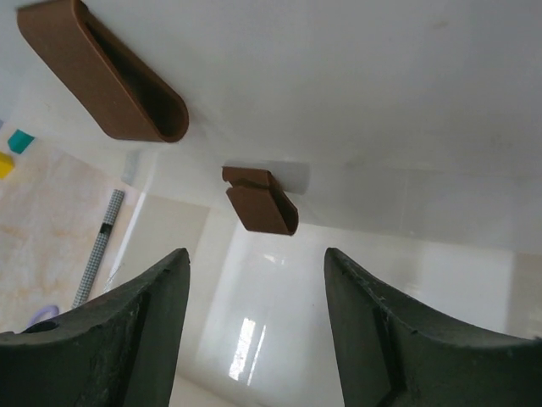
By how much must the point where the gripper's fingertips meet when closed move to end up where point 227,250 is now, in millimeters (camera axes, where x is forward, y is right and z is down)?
(140, -29, 16)

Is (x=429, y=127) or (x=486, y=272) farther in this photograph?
(x=486, y=272)

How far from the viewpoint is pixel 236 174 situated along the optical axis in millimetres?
133

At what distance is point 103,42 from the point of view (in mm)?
72

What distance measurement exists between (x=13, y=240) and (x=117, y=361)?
44.1cm

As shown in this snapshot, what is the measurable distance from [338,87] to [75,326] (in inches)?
2.85

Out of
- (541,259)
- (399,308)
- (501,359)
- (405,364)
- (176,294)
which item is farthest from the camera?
(541,259)

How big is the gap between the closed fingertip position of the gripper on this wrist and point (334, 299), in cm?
3.7

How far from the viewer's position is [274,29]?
0.064 m

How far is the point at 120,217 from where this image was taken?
35.5cm

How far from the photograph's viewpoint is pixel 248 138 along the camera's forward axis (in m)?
0.106

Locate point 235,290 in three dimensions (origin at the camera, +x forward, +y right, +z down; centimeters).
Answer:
(27.3, -2.6, 6.5)

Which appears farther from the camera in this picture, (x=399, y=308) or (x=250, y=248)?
(x=250, y=248)

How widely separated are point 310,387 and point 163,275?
16.0cm

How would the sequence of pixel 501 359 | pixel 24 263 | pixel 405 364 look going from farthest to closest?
pixel 24 263 → pixel 405 364 → pixel 501 359

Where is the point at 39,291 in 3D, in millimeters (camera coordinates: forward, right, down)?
(369, -238, 90)

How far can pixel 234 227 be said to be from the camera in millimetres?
293

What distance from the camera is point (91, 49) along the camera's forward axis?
70 mm

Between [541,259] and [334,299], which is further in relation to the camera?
[541,259]

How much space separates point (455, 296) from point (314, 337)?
3.48 inches

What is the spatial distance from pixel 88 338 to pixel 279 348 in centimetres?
19.8

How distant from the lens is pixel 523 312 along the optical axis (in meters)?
0.194

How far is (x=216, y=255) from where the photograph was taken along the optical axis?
291 mm

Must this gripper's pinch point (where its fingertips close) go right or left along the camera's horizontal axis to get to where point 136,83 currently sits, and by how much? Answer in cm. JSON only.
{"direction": "left", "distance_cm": 2.4}

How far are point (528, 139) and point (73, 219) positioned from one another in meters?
0.408

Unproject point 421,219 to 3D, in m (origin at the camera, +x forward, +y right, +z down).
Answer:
(0.131, 0.054, 0.006)

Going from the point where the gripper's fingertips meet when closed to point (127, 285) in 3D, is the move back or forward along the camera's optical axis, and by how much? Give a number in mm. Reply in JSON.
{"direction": "back", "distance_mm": 47}
